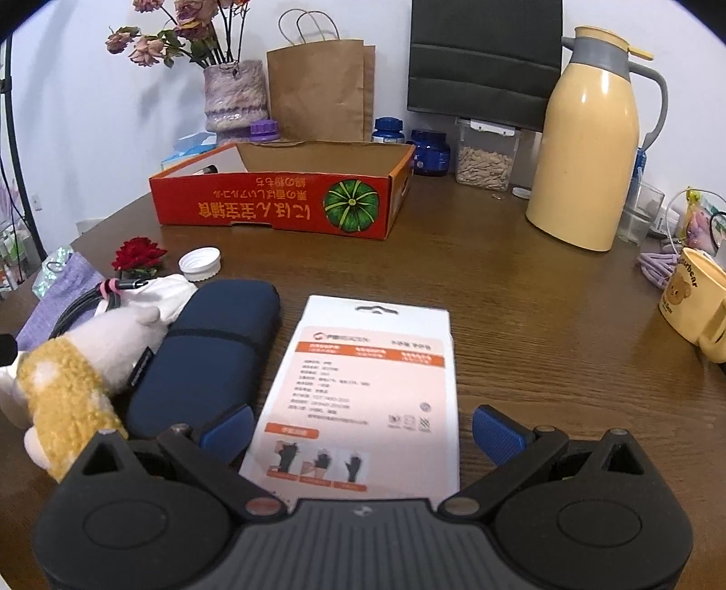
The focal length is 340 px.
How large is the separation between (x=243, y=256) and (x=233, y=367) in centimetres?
18.2

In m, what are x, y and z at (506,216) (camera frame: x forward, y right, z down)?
(0.436, 0.204, -0.160)

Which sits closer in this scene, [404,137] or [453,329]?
[453,329]

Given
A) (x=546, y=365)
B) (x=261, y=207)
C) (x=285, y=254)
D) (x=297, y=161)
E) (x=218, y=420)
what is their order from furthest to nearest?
1. (x=297, y=161)
2. (x=261, y=207)
3. (x=285, y=254)
4. (x=546, y=365)
5. (x=218, y=420)

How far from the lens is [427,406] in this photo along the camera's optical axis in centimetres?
15.9

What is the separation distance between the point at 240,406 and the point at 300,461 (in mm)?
37

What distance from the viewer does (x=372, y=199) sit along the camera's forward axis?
1.041 feet

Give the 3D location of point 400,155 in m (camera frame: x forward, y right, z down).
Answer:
(0.478, 0.057, -0.270)

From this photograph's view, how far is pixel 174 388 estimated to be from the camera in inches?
6.18

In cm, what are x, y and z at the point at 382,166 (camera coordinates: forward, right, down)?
(49.6, 2.9, -25.8)

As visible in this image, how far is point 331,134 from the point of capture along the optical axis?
1.814ft

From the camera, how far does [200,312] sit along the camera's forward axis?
8.03 inches

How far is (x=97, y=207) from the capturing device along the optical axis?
2.853ft

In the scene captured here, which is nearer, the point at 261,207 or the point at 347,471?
the point at 347,471

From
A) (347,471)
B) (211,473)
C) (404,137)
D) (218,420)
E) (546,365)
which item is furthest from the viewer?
(404,137)

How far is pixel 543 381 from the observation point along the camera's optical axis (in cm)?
20.2

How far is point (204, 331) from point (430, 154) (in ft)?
1.710

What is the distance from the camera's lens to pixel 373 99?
542 millimetres

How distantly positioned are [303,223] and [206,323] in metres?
0.196

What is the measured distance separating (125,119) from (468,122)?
0.930m

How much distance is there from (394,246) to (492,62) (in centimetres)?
38.3

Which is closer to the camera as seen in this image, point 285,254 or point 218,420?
point 218,420

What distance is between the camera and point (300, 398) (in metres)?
0.163
